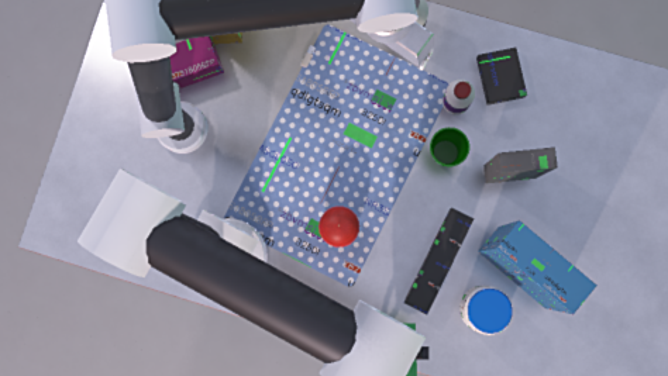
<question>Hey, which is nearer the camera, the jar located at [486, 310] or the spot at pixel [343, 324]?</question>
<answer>The spot at pixel [343, 324]</answer>
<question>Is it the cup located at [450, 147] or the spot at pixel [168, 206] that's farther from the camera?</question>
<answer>The cup located at [450, 147]</answer>
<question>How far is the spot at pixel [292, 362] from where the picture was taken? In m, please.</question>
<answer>2.36 metres</answer>
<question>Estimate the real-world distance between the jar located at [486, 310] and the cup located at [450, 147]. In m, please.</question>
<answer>0.31 metres</answer>
